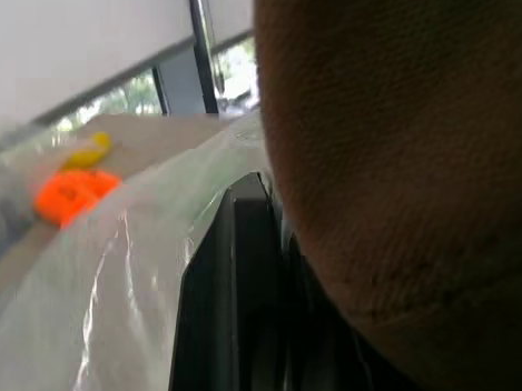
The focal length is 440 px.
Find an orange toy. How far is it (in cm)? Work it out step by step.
Pixel: (71, 191)
Opposite edges: (42, 216), (97, 171)
Size in the image = √((97 − 42)² + (216 − 171)²) = 71 px
Physical size ≈ 7.3 cm
Depth = focal length × physical size ÷ size in the image = 440 × 7.3 ÷ 71 = 45.2 cm
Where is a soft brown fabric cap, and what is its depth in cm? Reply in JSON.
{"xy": [421, 38], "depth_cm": 5.7}
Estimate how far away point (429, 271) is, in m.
0.053
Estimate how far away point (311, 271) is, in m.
0.062
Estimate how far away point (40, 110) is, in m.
0.730
